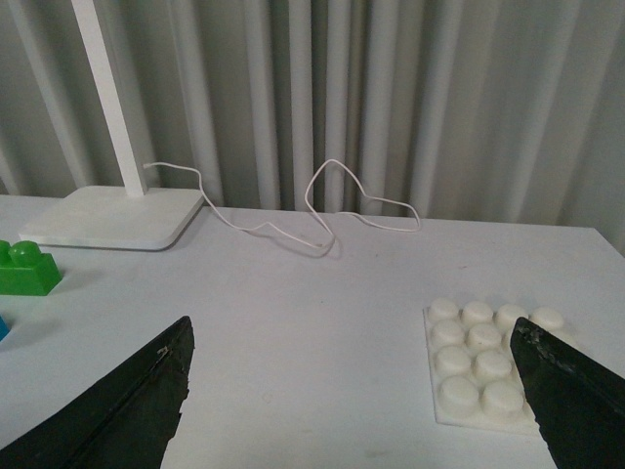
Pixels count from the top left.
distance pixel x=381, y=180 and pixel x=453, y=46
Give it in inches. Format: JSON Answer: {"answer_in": 7.6}
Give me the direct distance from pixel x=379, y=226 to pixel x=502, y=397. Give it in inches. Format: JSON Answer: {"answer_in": 12.0}
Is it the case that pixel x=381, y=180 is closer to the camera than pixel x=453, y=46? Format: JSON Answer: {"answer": false}
